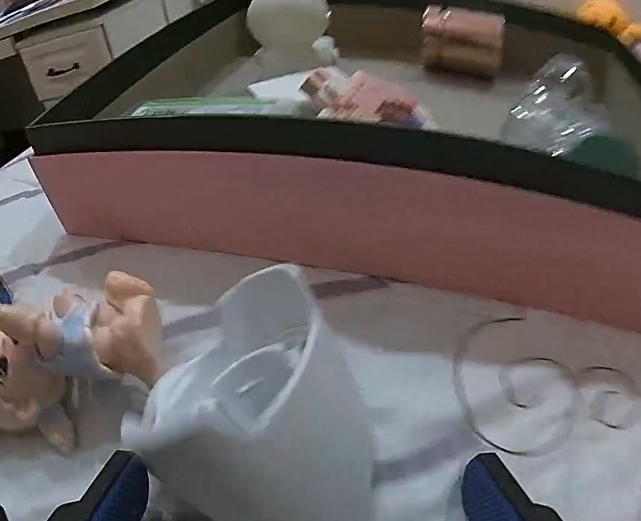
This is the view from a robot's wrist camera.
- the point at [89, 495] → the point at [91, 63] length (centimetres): 108
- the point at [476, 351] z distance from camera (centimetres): 13
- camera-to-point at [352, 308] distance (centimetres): 15
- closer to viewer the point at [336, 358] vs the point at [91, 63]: point at [336, 358]
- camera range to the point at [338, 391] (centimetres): 9
